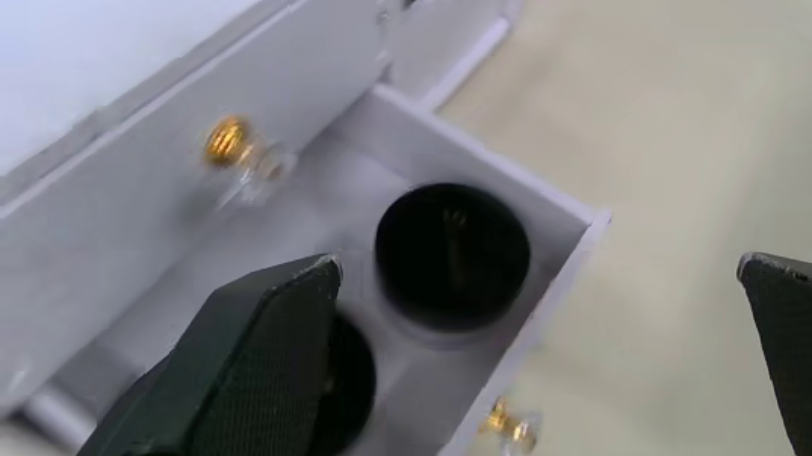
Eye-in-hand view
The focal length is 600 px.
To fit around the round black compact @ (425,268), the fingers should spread 5.1 centimeters.
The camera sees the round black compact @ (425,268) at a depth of 19.4 centimeters.
